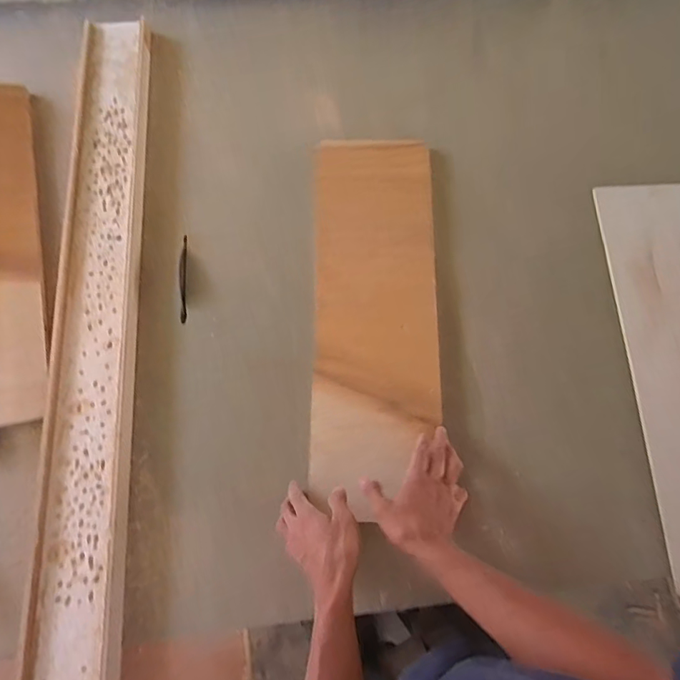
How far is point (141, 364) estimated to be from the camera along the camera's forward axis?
2.351 ft

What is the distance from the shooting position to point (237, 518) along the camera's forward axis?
0.643 m

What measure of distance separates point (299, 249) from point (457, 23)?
589 mm

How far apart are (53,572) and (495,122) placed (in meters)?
0.994

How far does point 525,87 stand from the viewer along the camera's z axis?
2.710 feet

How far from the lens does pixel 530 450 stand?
656mm

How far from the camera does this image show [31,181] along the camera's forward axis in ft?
2.708

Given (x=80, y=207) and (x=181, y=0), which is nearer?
(x=80, y=207)

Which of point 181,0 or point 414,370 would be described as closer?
point 414,370

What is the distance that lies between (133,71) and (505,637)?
1066mm

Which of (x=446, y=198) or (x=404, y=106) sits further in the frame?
(x=404, y=106)

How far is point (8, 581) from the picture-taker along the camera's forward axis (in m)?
0.647

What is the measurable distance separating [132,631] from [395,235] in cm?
67.6

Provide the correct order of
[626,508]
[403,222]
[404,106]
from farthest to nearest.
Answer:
[404,106] → [403,222] → [626,508]

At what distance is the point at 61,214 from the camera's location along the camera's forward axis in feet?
2.619

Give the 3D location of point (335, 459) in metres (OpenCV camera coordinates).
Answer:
(-0.004, 0.169, 0.638)

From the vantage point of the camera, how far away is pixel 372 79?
904 mm

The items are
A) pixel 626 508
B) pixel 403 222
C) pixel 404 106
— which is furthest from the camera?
pixel 404 106

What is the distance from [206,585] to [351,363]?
359 mm

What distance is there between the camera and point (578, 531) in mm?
610

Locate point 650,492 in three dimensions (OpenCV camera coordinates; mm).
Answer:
(450, 220, 619)

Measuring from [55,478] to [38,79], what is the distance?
76.0 centimetres

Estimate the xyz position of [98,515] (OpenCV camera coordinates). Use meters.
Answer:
(-0.329, 0.242, 0.644)
